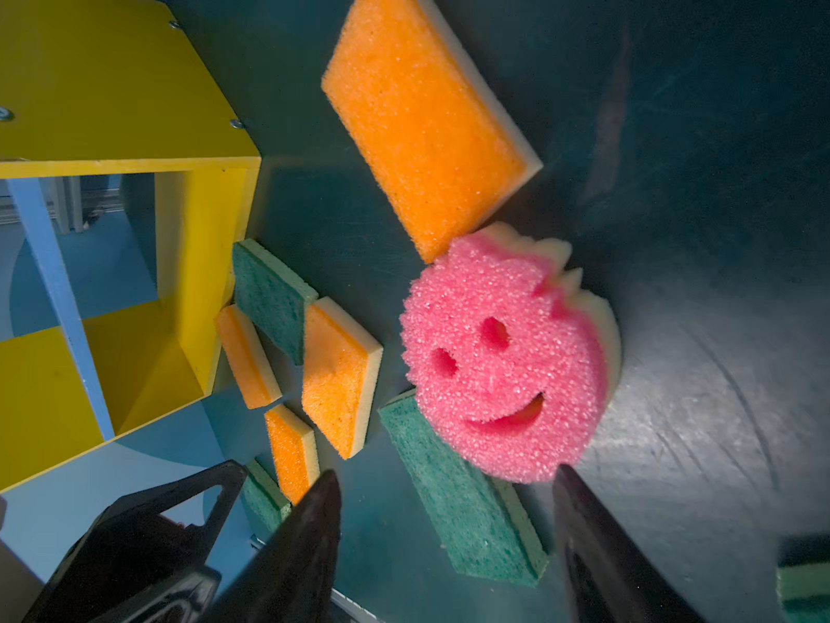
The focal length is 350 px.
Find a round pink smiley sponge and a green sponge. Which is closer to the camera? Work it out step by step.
Round pink smiley sponge: at (510, 338), depth ≈ 14.0 cm
Green sponge: at (479, 517), depth ≈ 20.7 cm
Depths: 14.0 < 20.7
Closer to the camera: round pink smiley sponge
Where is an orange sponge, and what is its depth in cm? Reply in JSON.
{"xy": [292, 437], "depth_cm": 37.4}
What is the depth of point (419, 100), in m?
0.157
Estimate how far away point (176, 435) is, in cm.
71.3
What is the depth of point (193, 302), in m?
0.512
